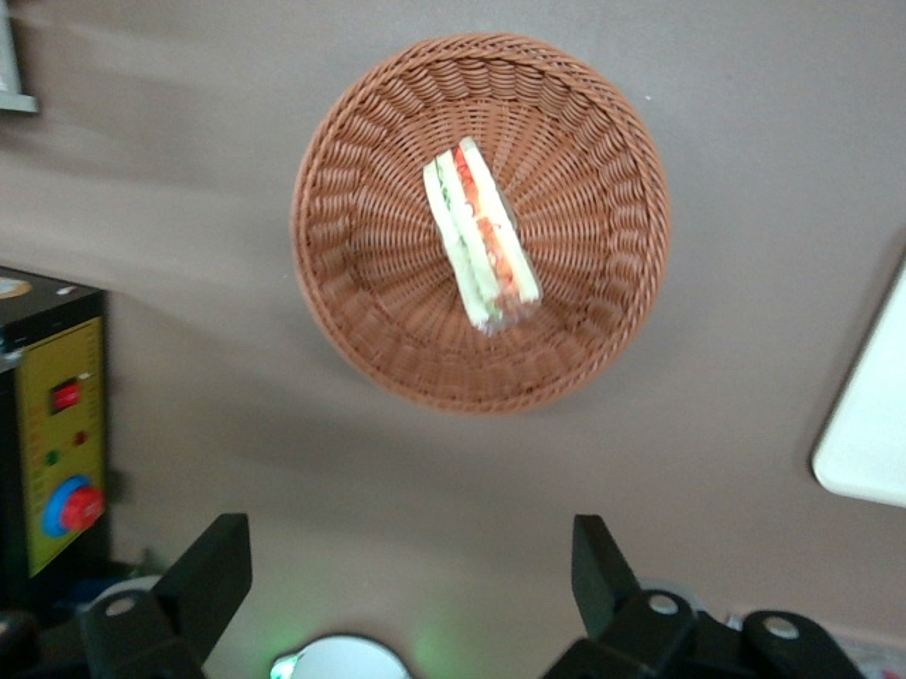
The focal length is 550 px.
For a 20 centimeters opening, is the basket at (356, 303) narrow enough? No.
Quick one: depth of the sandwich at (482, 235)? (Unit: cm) 38.3 centimeters.
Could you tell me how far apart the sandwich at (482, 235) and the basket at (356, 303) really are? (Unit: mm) 150 millimeters.
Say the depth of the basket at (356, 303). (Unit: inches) 19.0 inches.
